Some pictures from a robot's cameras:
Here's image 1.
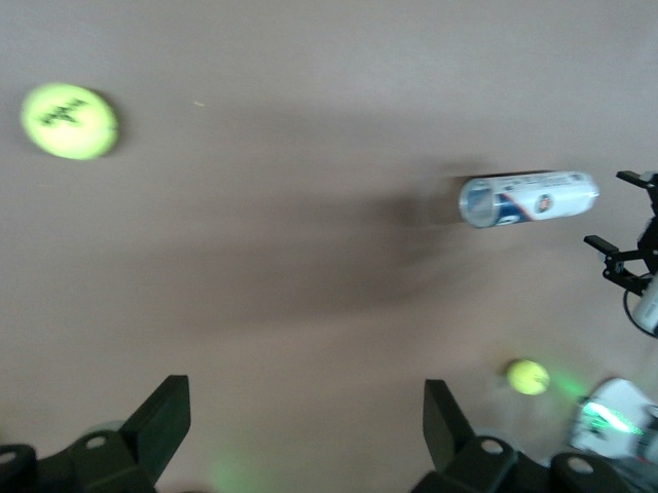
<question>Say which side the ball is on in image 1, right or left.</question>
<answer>Left.</answer>
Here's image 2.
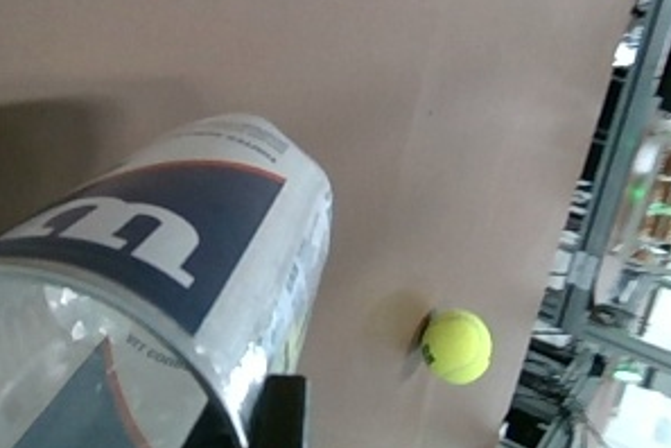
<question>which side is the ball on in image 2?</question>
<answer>Right.</answer>
